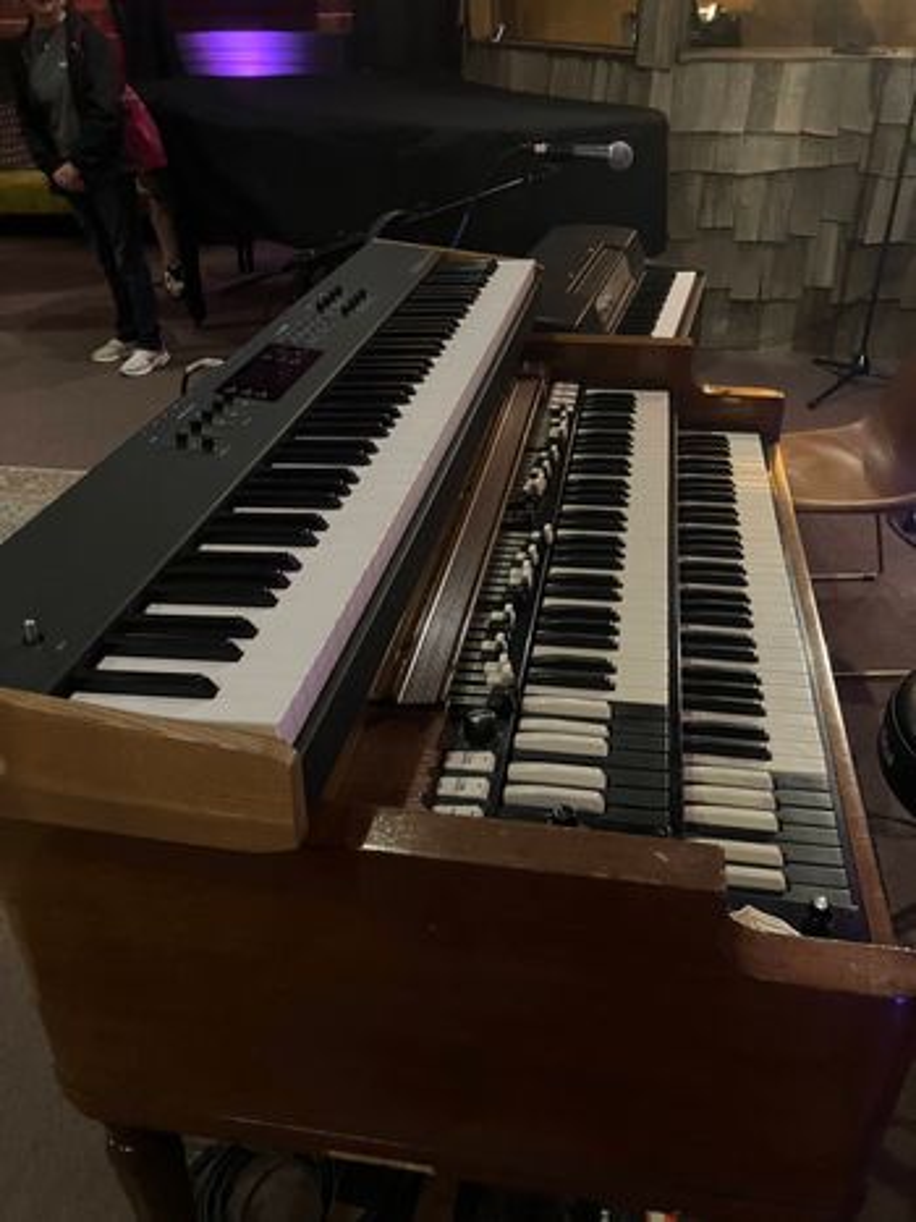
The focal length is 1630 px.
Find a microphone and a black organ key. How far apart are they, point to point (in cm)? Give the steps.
Microphone: pixel (584, 153), depth: about 223.3 cm
Black organ key: pixel (145, 684), depth: about 122.7 cm
Offset across the image: about 79.6 cm
Depth offset = 223.3 - 122.7 = 100.6 cm
Total distance = sqrt(offset across the image^2 + depth offset^2) = sqrt(79.6^2 + 100.6^2) = 128.3 cm
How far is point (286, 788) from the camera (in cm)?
116.5
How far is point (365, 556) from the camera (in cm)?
137.9
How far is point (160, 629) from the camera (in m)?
1.28
